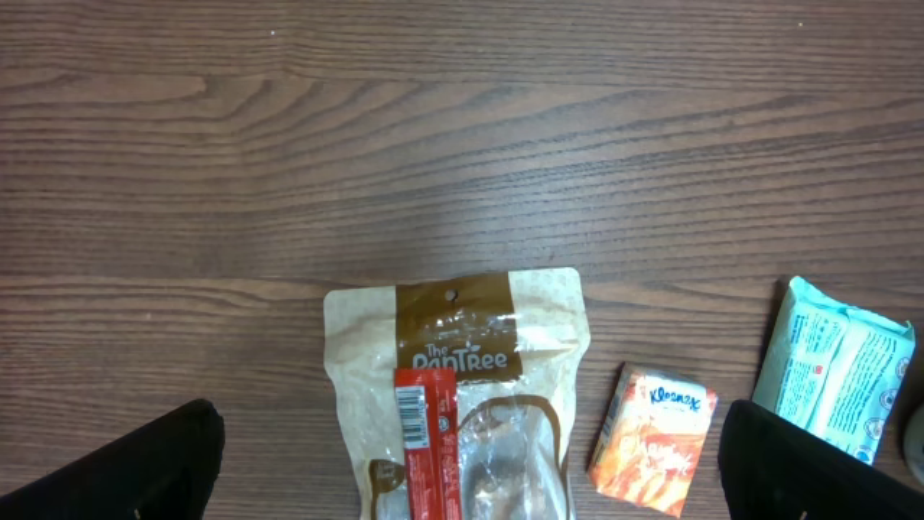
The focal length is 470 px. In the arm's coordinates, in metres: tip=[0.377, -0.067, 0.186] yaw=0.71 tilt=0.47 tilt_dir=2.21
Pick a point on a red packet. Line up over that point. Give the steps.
Red packet: at (425, 387)
Spot straight below the gripper: (450, 323)
Gap right in the picture ≈ -0.014 m
Gap up in the picture ≈ -0.033 m
Picture right, in the arm's axes = (cos(yaw), sin(yaw)) = (cos(0.71), sin(0.71)) = (0.758, 0.652)
Picture up, in the arm's axes = (-sin(yaw), cos(yaw)) = (-0.652, 0.758)
Move = gap right · picture right + gap up · picture up = -0.014 · (0.758, 0.652) + (-0.033) · (-0.652, 0.758) = (0.011, -0.034) m
Target = tip + move = (0.377, -0.067) + (0.011, -0.034) = (0.388, -0.101) m
Distance to move = √(0.011² + (-0.034)²) = 0.036 m
Lined up to begin with (within 0.02 m)? 0.036 ≥ 0.02, so no
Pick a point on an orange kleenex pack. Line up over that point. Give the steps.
Orange kleenex pack: at (661, 406)
Spot straight below the gripper: (450, 323)
Gap right in the picture ≈ 0.120 m
Gap up in the picture ≈ -0.045 m
Picture right, in the arm's axes = (cos(yaw), sin(yaw)) = (cos(0.71), sin(0.71)) = (0.758, 0.652)
Picture up, in the arm's axes = (-sin(yaw), cos(yaw)) = (-0.652, 0.758)
Move = gap right · picture right + gap up · picture up = 0.120 · (0.758, 0.652) + (-0.045) · (-0.652, 0.758) = (0.120, 0.044) m
Target = tip + move = (0.377, -0.067) + (0.120, 0.044) = (0.497, -0.023) m
Distance to move = √(0.120² + 0.044²) = 0.128 m
Lined up to begin with (within 0.02 m)? 0.128 ≥ 0.02, so no
